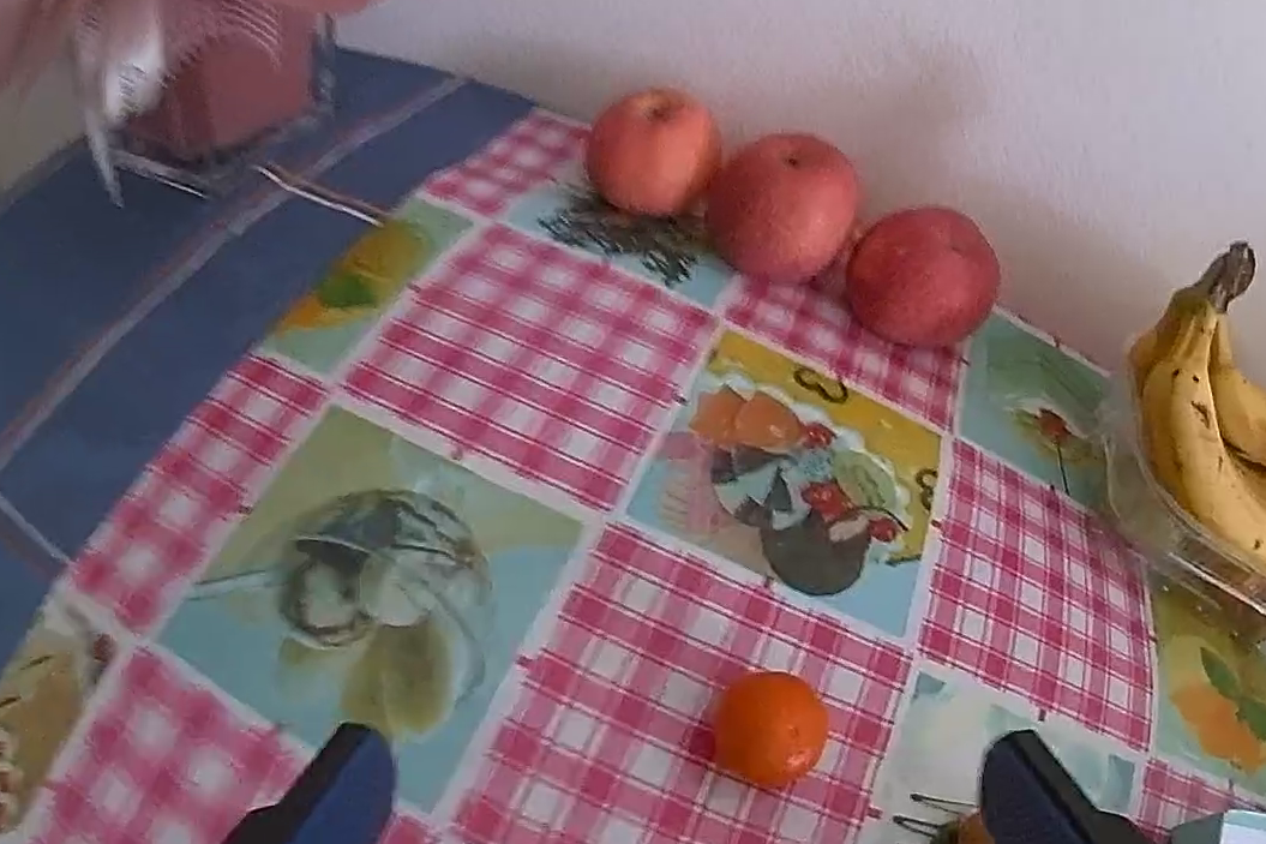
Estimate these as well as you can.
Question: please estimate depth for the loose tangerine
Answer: ~20.8 cm

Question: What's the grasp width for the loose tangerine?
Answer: ~3.6 cm

